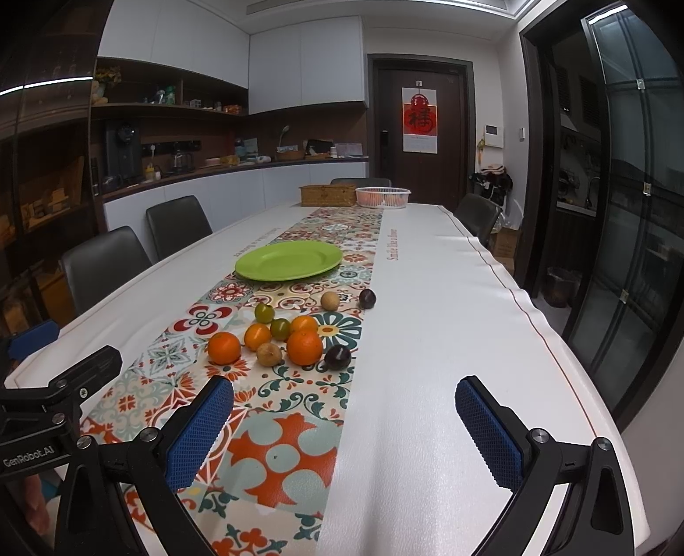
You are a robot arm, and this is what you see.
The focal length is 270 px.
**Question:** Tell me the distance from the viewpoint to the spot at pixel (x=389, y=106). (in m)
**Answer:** Estimated at 2.215 m.

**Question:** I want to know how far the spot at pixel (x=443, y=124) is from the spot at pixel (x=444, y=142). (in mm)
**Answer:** Close to 193 mm.

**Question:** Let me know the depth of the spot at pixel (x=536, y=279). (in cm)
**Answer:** About 176.5 cm from the camera.

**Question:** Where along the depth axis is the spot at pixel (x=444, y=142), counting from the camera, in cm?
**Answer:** It's about 225.2 cm away.

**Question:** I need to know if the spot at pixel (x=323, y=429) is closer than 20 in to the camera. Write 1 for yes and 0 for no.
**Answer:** 1

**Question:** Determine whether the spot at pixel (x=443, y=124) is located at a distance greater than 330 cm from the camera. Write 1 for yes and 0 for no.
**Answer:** 0

